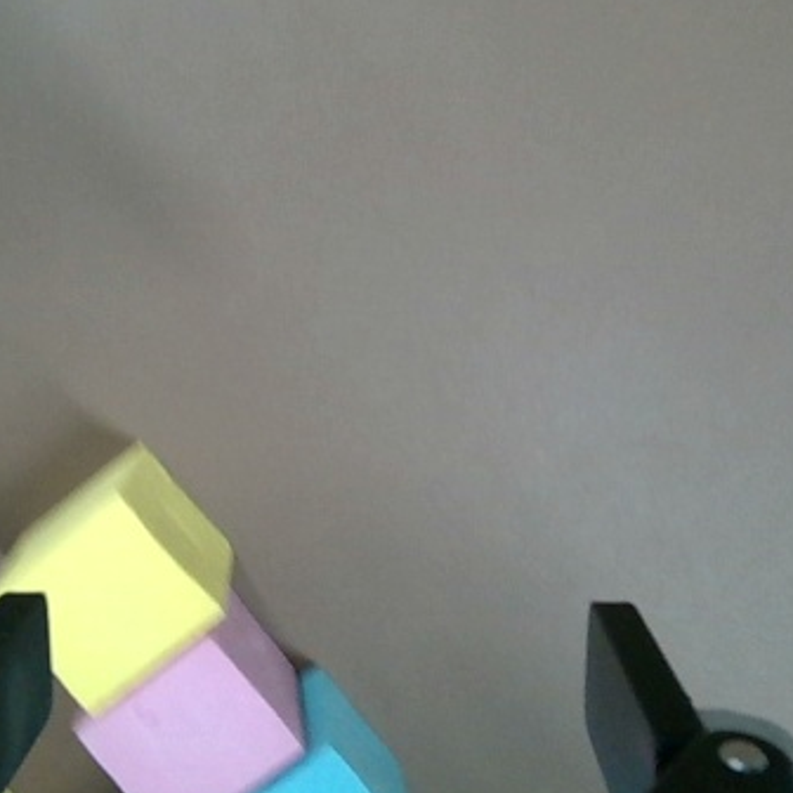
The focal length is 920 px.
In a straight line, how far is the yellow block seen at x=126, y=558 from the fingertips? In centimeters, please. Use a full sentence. The distance from the fingertips to the yellow block seen at x=126, y=558 is 17.5 centimeters.
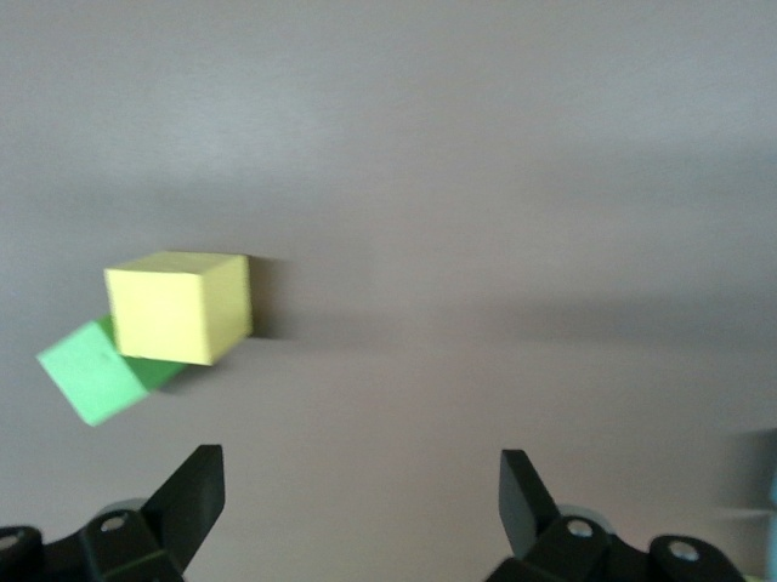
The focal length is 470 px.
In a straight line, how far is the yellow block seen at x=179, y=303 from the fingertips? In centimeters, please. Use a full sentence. The distance from the fingertips to the yellow block seen at x=179, y=303 is 18.2 centimeters.
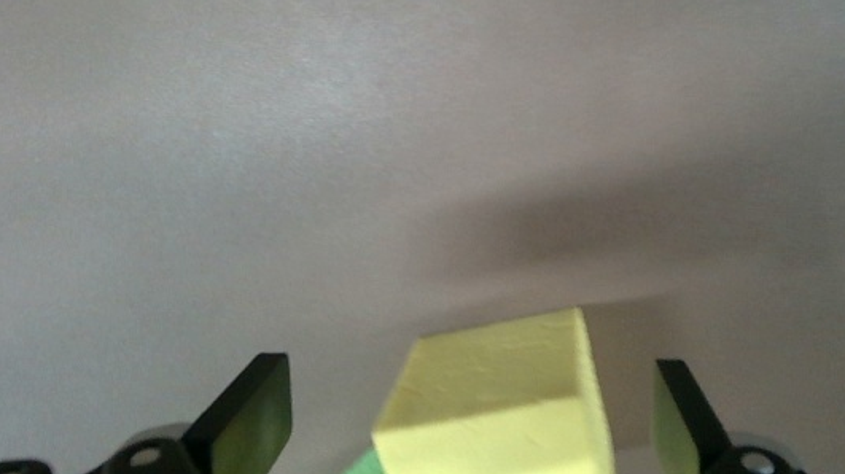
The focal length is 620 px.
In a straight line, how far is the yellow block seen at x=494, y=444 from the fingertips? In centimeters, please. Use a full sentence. The distance from the fingertips to the yellow block seen at x=494, y=444 is 2.6 centimeters.
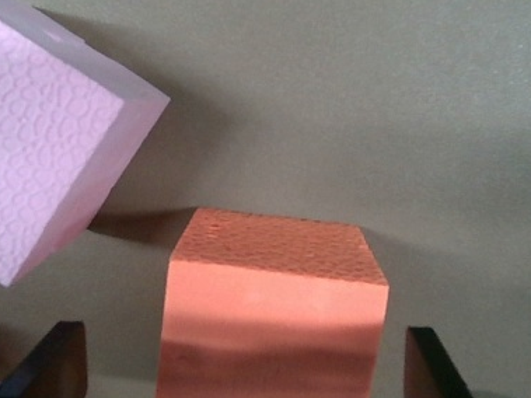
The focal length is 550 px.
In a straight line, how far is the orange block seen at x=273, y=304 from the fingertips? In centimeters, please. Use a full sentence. The distance from the fingertips to the orange block seen at x=273, y=304 is 3.2 centimeters.
